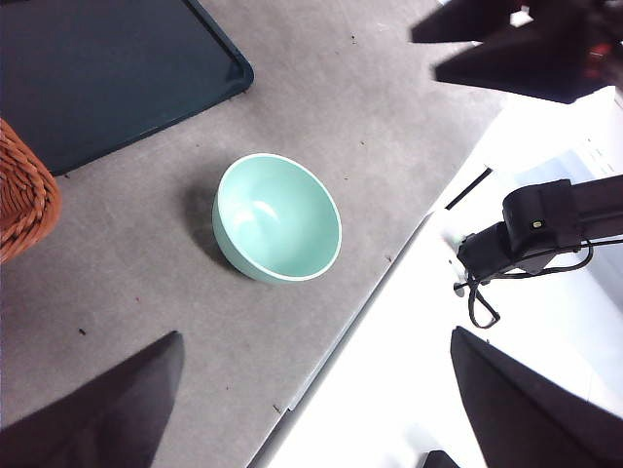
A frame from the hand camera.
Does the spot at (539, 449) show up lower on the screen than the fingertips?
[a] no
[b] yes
b
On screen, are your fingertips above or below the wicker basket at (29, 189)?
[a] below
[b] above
a
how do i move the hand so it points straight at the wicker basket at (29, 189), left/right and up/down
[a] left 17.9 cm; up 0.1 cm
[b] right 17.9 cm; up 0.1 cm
a
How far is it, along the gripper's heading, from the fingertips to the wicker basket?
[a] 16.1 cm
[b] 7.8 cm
a
